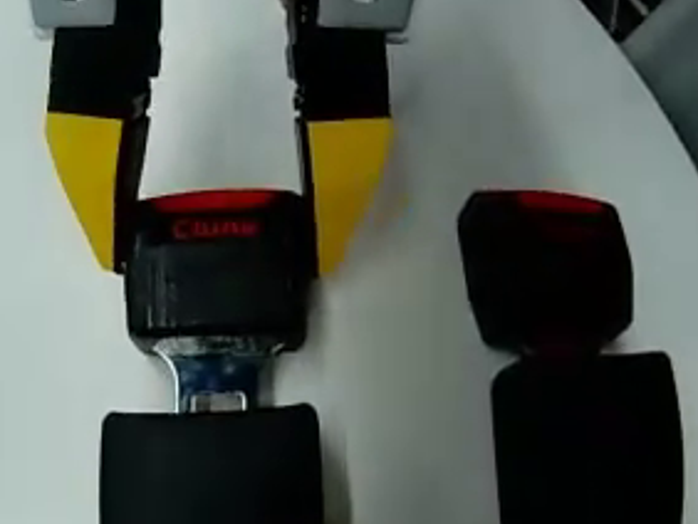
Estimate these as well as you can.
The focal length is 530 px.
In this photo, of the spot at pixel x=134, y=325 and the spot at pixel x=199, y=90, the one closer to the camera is the spot at pixel x=134, y=325.
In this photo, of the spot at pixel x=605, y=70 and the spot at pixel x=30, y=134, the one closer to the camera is the spot at pixel x=30, y=134.
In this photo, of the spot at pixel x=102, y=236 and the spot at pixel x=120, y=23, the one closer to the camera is the spot at pixel x=120, y=23.
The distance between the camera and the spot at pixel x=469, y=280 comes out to 14.9 cm.
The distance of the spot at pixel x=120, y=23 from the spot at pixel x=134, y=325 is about 7.8 cm.
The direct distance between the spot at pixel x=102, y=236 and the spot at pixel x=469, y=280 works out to 10.3 cm.
